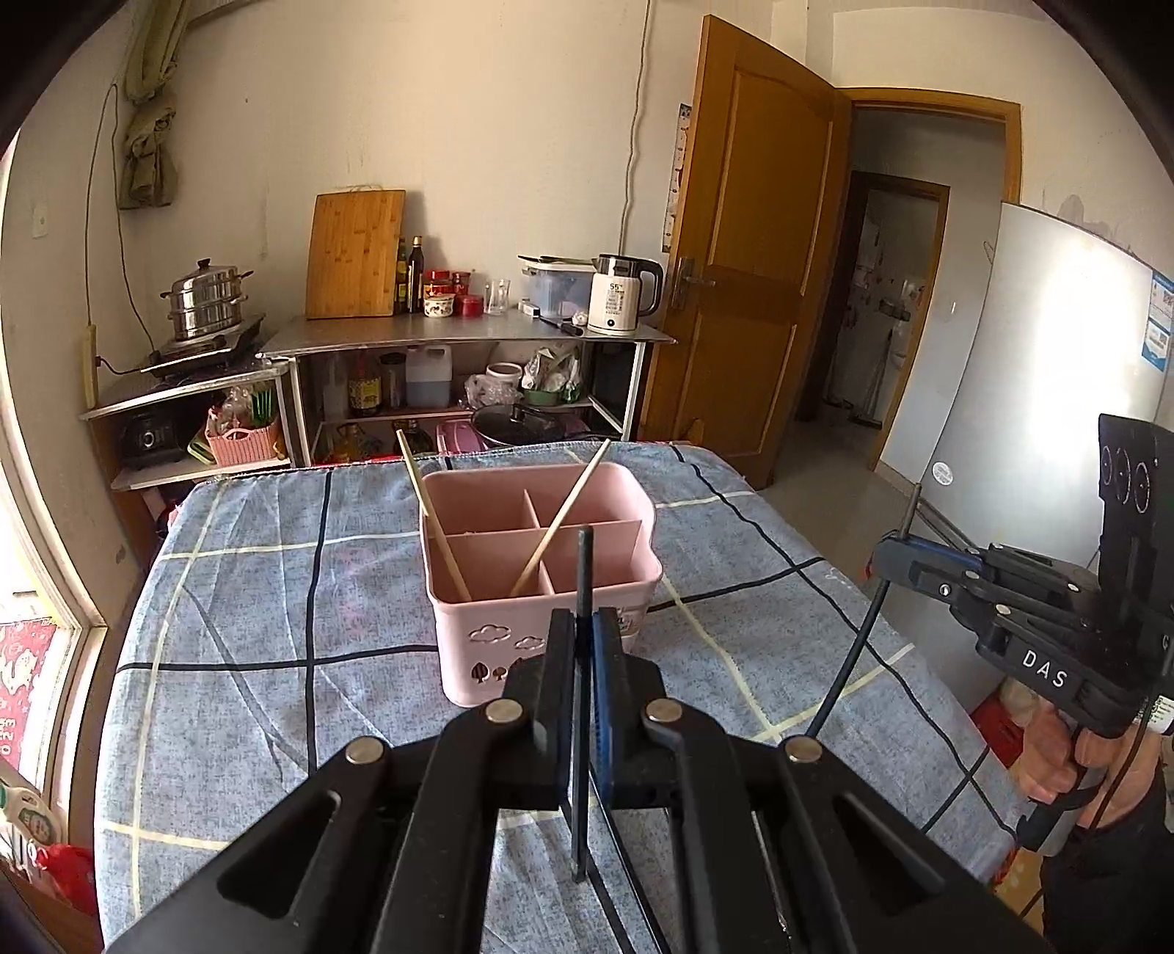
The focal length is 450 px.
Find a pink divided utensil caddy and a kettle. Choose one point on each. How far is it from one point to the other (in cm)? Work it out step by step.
Pink divided utensil caddy: pixel (495, 514), depth: about 31.9 cm
Kettle: pixel (617, 282), depth: about 116.3 cm
Gap across the image: about 65.3 cm
Depth gap = 116.3 - 31.9 = 84.4 cm
Straight-line distance = sqrt(gap across the image^2 + depth gap^2) = sqrt(65.3^2 + 84.4^2) = 106.7 cm
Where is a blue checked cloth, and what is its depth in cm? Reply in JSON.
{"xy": [234, 746], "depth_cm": 21.6}
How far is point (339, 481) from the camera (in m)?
0.496
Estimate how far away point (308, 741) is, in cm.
24.0
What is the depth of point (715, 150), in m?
1.071
